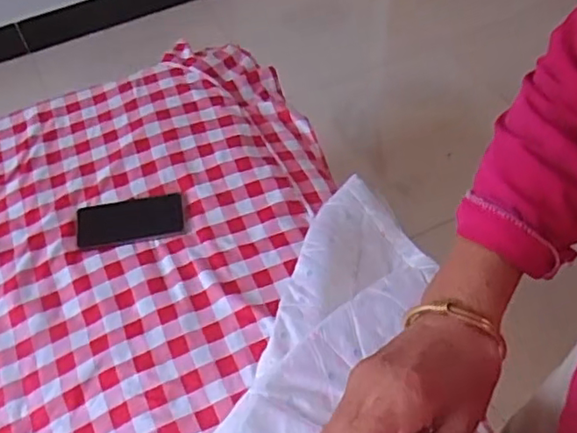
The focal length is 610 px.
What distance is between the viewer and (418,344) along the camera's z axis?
34.2 cm

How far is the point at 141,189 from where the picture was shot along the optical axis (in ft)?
3.12

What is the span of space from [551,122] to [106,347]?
64.1 cm

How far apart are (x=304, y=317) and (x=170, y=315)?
7.70 inches

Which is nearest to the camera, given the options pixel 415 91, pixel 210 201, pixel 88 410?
pixel 88 410

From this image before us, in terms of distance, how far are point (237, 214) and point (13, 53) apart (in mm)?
1296

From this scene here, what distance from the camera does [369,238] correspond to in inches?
33.98

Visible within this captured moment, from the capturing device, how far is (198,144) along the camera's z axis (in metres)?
1.00

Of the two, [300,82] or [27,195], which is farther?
[300,82]

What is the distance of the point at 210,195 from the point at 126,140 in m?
0.19

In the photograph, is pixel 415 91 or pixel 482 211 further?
pixel 415 91

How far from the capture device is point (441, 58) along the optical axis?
174.2 centimetres

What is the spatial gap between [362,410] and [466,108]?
59.04 inches

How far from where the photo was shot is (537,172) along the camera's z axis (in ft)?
1.21

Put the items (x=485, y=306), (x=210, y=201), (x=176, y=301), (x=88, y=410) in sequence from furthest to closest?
(x=210, y=201)
(x=176, y=301)
(x=88, y=410)
(x=485, y=306)

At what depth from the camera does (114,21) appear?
193.7 cm

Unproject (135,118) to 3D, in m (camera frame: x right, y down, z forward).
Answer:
(-0.262, -0.167, 1.043)

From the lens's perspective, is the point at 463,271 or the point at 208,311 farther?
the point at 208,311

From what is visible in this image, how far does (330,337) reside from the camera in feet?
2.26

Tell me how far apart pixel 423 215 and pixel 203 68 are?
671mm

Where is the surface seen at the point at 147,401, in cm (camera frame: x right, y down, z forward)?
(-17.7, 23.3, 76.7)

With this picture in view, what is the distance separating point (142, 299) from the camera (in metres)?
0.85

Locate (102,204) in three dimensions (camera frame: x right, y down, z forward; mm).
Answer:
(-288, -18, 942)
